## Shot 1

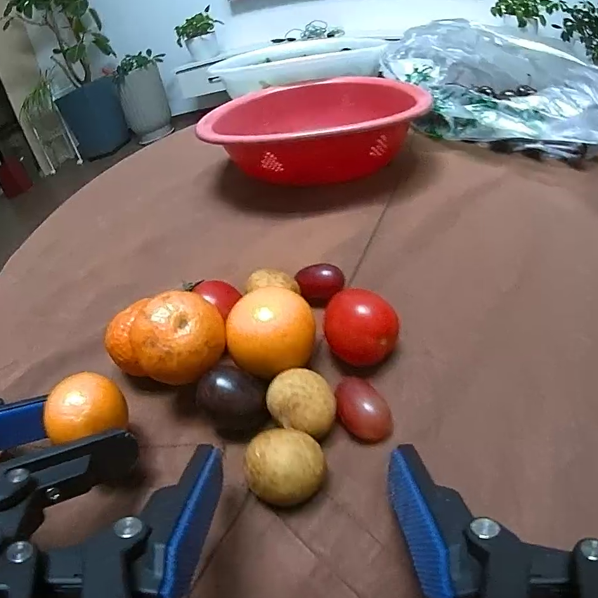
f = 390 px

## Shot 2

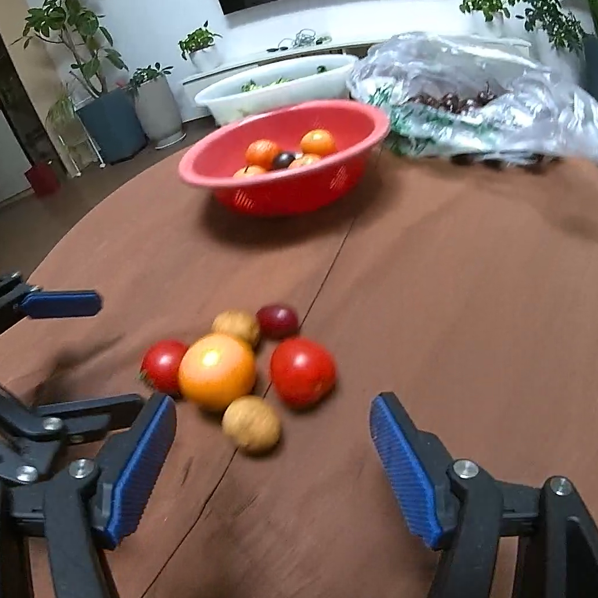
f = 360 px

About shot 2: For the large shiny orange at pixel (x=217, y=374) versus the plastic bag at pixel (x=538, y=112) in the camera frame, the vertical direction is down.
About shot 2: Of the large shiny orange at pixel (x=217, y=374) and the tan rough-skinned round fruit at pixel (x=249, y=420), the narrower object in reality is the tan rough-skinned round fruit.
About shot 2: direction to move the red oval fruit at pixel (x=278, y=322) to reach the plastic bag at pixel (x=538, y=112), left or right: right
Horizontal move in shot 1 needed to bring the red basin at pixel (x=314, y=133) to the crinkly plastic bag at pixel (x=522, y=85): right.
